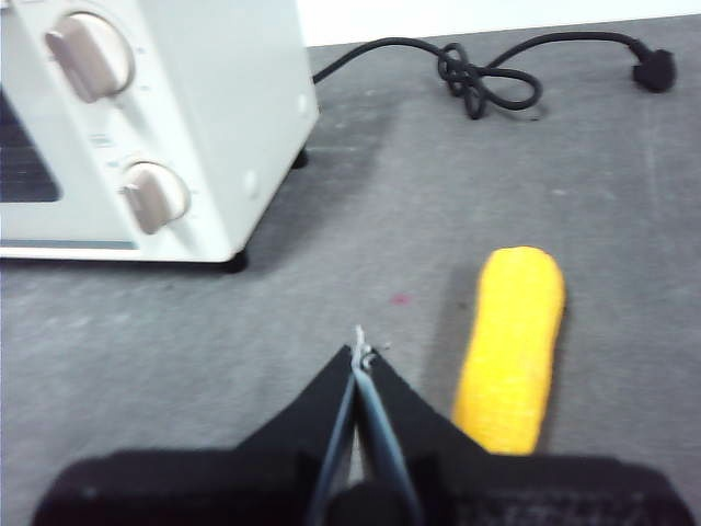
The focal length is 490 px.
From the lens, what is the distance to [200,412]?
257mm

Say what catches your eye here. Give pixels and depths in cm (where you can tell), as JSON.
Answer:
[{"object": "yellow corn", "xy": [513, 344], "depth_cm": 22.1}, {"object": "cord", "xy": [482, 78]}]

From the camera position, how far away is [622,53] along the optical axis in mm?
552

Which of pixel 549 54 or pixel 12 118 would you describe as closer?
pixel 12 118

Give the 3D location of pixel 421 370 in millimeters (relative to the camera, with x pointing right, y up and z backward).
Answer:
(32, -58, -259)

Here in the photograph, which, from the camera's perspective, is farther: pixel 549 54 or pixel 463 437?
pixel 549 54

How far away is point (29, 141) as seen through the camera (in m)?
0.274

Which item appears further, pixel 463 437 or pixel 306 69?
pixel 306 69

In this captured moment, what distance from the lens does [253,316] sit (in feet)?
1.005

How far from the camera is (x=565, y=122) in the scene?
0.446 metres

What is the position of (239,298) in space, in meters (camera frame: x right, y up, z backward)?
(-0.078, -0.024, -0.320)

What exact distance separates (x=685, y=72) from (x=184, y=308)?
0.519m

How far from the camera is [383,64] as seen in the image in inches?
24.87

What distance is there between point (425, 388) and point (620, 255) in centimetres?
15.3

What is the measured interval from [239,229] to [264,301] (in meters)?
0.048

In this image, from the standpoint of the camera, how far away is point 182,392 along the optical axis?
0.268m

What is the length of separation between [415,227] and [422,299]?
0.074 meters

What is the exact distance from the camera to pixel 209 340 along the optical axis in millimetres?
295
